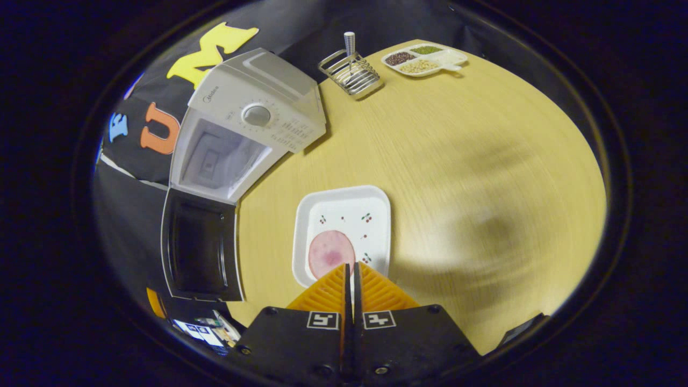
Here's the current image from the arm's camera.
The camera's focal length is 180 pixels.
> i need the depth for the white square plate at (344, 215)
22.0 cm
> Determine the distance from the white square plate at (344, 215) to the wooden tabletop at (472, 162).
17.3 cm
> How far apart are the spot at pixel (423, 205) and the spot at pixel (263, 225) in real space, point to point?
33.2 cm
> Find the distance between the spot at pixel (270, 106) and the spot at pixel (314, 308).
26.4 cm
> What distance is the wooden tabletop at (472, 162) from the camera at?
14.6 cm
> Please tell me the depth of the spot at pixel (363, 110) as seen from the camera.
26.3 cm
